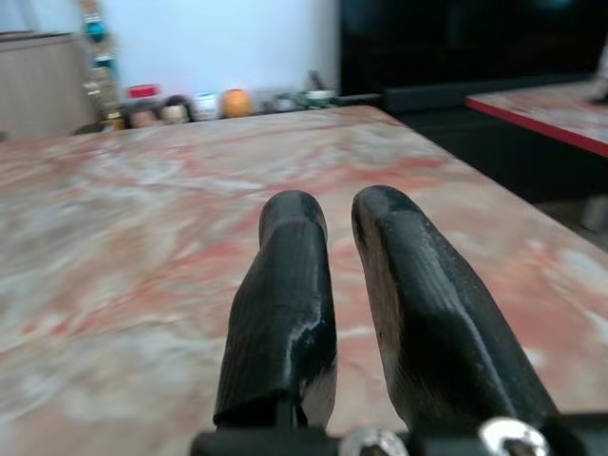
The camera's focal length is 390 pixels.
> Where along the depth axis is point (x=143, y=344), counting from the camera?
263 millimetres
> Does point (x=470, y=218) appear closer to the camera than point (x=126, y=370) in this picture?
nope
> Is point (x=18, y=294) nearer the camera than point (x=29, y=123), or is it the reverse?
point (x=18, y=294)
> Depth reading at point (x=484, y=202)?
408 millimetres
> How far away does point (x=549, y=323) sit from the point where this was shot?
254 millimetres
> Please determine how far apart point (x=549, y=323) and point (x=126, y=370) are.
278 millimetres
